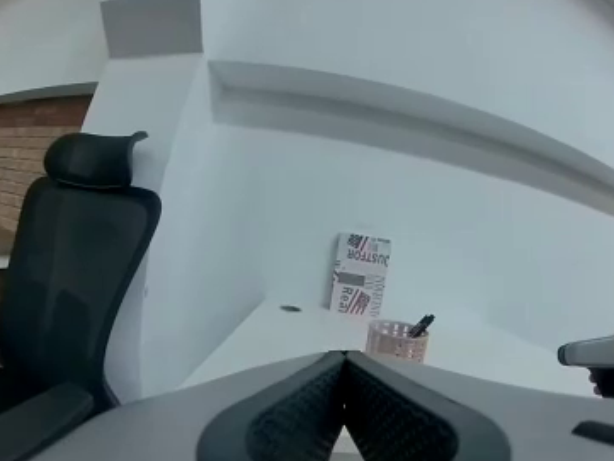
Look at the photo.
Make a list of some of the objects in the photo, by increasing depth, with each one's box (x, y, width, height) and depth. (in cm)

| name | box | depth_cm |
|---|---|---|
| mesh pen holder | [366, 320, 63, 44] | 33.3 |
| white printed box | [330, 233, 61, 85] | 81.7 |

